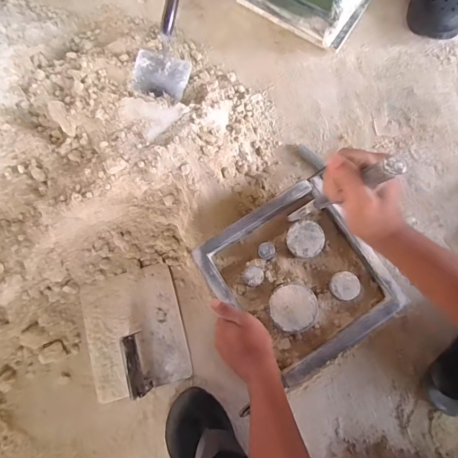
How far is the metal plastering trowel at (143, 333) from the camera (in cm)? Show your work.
Edge pixels: (116, 275), (144, 395)
Physical size ≈ 21.3 cm
Size in the image = √((144 - 116)² + (395 - 275)²) = 123 px
Focal length ≈ 350 px
Distance = focal length × physical size / size in the image = 350 × 21.3 / 123 = 60.6 cm
